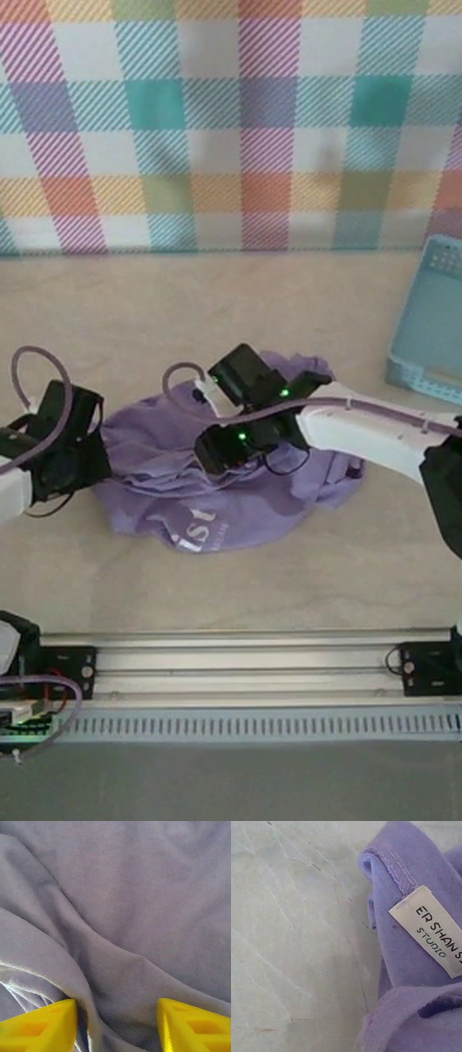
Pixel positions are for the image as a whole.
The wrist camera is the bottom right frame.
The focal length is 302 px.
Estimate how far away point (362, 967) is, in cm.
15.9
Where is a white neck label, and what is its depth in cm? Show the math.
Position in the image: (438, 932)
Endpoints: (426, 951), (458, 926)
Apparent size = √((458 - 426)² + (951 - 926)²) = 41 px
True size ≈ 1.7 cm
Distance = focal length × true size / apparent size = 302 × 1.7 / 41 = 12.5 cm
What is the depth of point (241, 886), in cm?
15.1
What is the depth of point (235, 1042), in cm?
15.1
